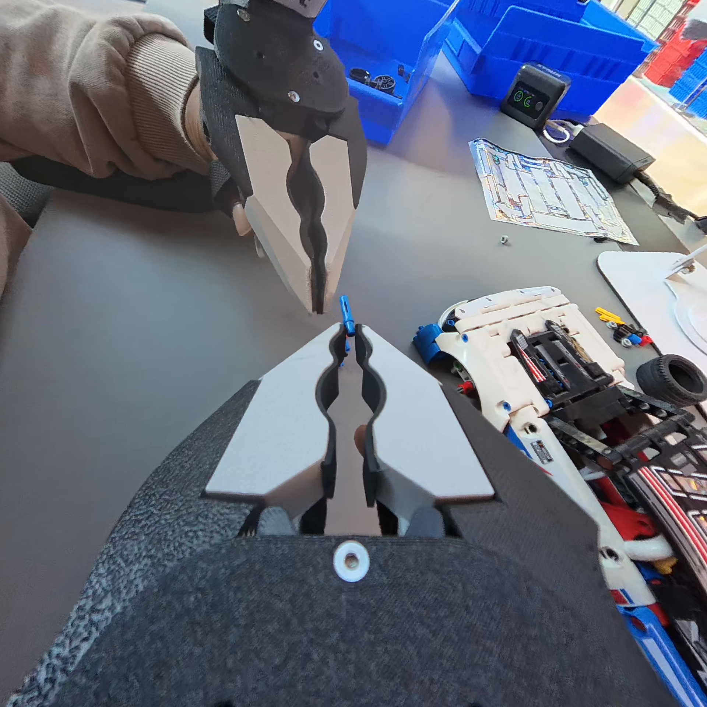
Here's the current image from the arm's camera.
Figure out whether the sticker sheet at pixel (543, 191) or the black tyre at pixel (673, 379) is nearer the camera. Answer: the black tyre
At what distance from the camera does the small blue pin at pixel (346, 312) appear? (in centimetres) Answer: about 15.3 centimetres
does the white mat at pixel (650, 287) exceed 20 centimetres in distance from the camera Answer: yes
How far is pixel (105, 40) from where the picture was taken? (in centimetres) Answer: about 18.1 centimetres
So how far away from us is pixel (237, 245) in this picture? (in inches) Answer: about 9.8 inches
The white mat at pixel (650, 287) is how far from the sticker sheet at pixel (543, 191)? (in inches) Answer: about 6.7 inches
